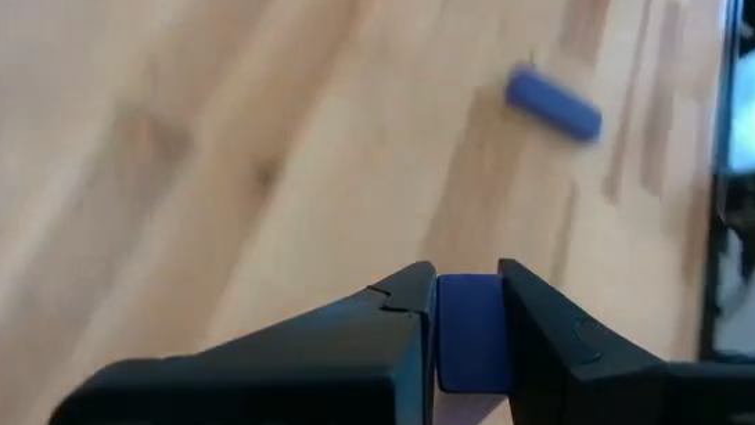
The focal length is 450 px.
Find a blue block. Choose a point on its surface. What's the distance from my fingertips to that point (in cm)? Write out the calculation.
Where the fingertips would meet: pixel (461, 285), depth ≈ 11.0 cm
Blue block: pixel (536, 96), depth ≈ 30.8 cm
Forward = object depth - fingertip depth = 30.8 - 11.0 = 19.8 cm
Right of the fingertips ≈ 7.0 cm
Down from the fingertips ≈ -9.5 cm
Distance = sqrt(forward^2 + right^2 + down^2) = sqrt(19.8^2 + 7.0^2 + (-9.5)^2) = 23.0 cm
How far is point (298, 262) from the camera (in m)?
0.232
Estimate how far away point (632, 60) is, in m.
0.380
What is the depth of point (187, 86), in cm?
22.9
